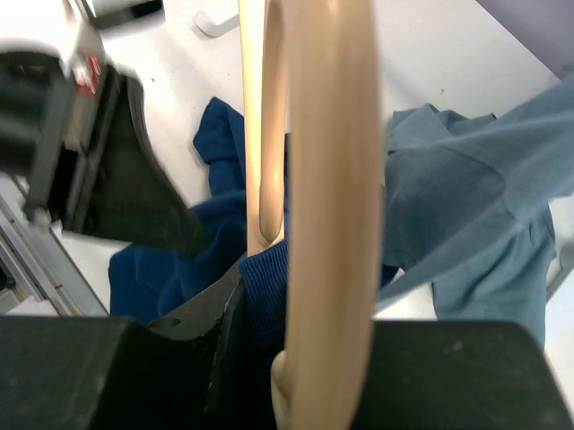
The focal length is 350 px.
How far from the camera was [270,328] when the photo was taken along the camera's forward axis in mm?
91

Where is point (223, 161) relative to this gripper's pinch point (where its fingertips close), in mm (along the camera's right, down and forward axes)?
(-70, -87, 271)

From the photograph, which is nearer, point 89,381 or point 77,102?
point 89,381

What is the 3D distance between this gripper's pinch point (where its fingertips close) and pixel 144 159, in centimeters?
10.9

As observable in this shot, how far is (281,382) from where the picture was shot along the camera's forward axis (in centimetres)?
6.3

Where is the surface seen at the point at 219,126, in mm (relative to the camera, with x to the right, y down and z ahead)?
(-82, -113, 425)

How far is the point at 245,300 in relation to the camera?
0.096m

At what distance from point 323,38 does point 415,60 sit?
0.552m

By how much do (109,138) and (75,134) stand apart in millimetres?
17

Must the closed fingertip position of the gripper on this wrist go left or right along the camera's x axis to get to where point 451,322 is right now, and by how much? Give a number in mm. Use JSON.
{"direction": "right", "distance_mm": 23}

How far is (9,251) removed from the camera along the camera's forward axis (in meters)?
0.405

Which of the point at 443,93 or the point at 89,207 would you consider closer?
the point at 89,207

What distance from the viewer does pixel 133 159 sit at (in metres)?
0.203

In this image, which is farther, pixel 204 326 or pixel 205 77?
pixel 205 77

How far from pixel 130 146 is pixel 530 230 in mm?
465

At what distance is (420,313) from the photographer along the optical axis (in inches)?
16.60

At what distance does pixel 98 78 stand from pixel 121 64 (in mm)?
346

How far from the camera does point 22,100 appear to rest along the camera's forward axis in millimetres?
181

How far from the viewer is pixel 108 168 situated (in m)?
0.197

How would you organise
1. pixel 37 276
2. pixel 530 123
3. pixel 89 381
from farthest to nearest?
1. pixel 37 276
2. pixel 530 123
3. pixel 89 381

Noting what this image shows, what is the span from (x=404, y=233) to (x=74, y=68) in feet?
0.906

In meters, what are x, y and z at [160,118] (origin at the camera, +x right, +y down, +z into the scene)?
(-0.166, -0.133, 0.457)

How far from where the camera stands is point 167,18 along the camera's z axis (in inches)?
19.65

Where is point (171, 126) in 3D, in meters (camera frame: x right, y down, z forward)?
(-0.150, -0.122, 0.456)

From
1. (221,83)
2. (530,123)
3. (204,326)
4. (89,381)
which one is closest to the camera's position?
(89,381)

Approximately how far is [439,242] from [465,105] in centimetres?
36.2

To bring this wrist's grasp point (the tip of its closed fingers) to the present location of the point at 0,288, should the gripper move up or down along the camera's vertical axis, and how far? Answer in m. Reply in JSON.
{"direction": "down", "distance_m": 0.060}
